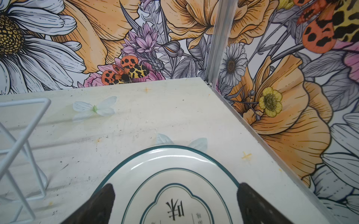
Determine the axial distance between the fingertips and the white plate at (175, 161). Tell me briefly.
73 mm ahead.
